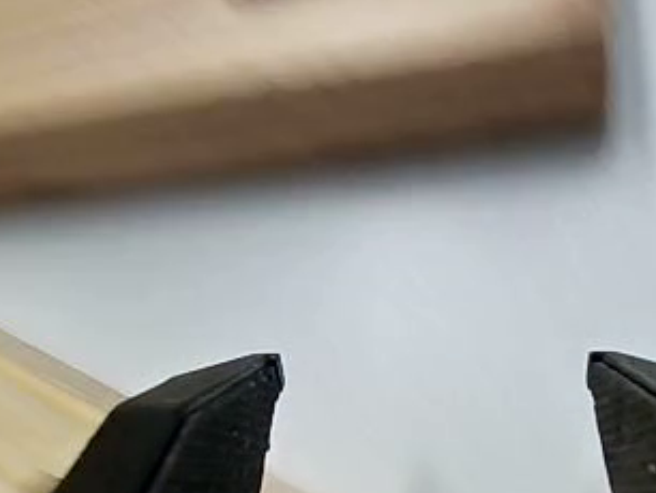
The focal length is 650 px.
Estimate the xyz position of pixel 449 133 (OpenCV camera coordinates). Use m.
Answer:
(0.026, -0.024, 0.138)

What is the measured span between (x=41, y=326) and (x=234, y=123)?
6.8cm

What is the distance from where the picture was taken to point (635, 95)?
0.416 ft

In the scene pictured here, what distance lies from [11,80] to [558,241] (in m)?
0.12

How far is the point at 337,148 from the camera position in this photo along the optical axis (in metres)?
0.15

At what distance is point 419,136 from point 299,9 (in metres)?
0.03

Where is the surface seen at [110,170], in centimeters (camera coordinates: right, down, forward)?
(-5.0, -1.7, 16.3)

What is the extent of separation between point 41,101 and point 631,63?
0.402 feet

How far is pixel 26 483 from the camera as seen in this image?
0.440 ft

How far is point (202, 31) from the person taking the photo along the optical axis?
14.2cm

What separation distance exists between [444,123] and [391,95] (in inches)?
0.52

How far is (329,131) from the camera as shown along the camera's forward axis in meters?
0.14

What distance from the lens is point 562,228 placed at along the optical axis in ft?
0.40

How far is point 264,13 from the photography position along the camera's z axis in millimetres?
137

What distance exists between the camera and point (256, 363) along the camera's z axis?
94 mm

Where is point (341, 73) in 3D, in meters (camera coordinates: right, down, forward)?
(0.003, -0.032, 0.129)

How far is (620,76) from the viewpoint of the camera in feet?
0.43
